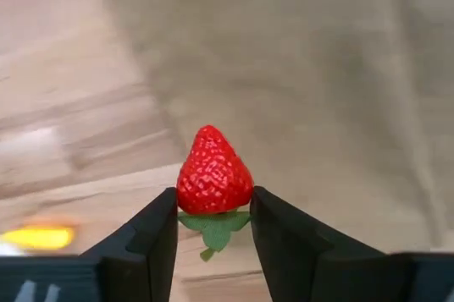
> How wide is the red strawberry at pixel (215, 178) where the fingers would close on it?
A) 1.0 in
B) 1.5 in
A)
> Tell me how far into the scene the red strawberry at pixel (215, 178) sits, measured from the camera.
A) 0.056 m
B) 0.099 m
B)
